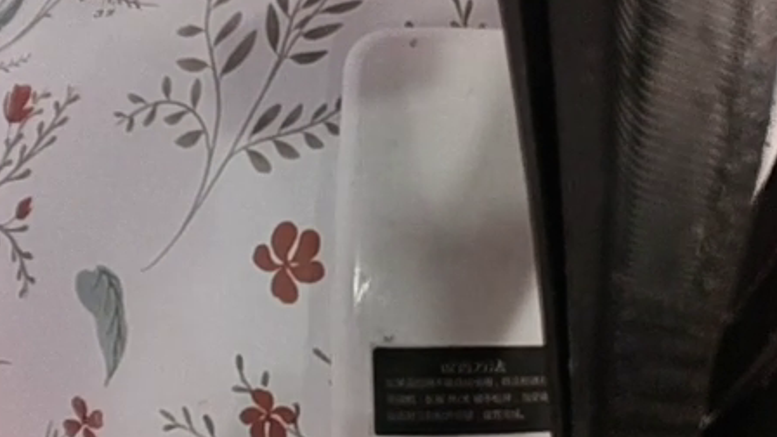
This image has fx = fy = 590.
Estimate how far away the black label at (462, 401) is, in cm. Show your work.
Actual size ≈ 1.7 cm
Endpoints: (462, 347), (462, 434)
Size in pixels = 434 - 347 = 87 px
Depth = focal length * actual size / size in pixels = 590 * 1.7 / 87 = 11.5 cm
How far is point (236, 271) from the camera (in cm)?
12.8
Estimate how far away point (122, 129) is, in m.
0.130
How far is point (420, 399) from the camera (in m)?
0.109
